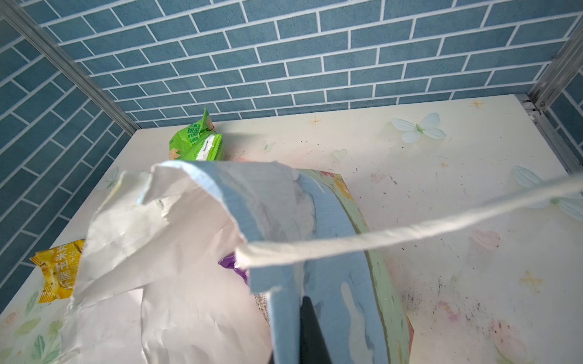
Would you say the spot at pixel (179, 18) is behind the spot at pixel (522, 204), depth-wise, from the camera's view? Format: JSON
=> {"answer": true}
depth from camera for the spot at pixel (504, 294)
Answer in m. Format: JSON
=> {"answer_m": 0.292}
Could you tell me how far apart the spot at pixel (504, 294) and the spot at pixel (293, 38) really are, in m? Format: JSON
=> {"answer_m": 0.586}
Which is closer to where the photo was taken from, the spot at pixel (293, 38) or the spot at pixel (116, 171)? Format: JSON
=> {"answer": "spot at pixel (293, 38)"}
